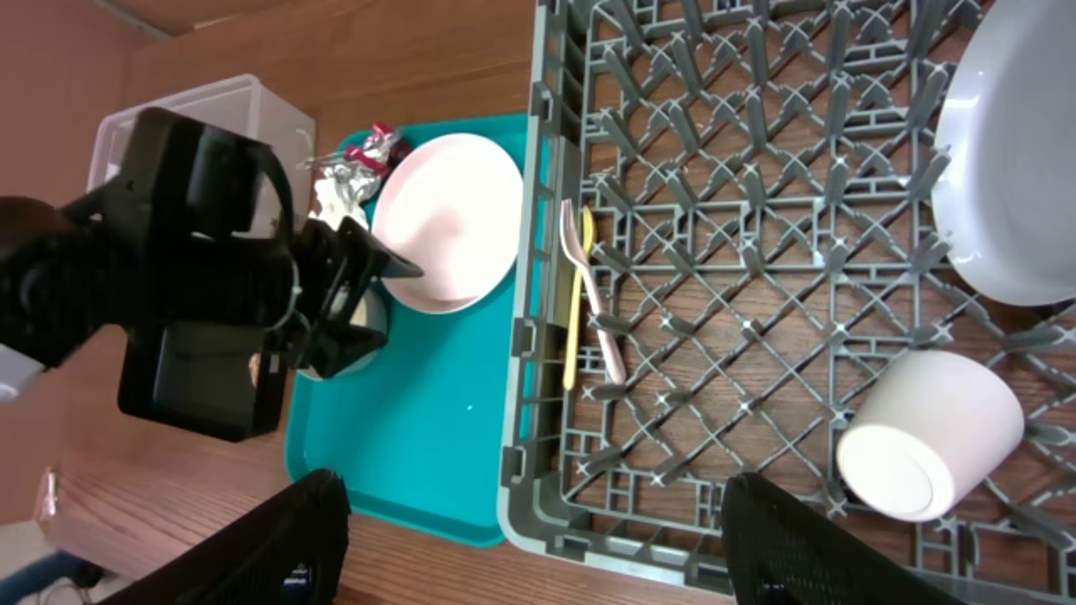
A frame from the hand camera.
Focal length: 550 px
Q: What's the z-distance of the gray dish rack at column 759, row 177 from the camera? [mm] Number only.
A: 403
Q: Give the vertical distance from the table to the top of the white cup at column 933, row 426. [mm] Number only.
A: 120
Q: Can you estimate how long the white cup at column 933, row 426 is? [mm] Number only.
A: 102
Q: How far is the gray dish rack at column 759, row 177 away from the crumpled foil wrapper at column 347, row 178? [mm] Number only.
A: 417
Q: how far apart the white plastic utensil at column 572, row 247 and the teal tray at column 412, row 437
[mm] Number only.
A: 263
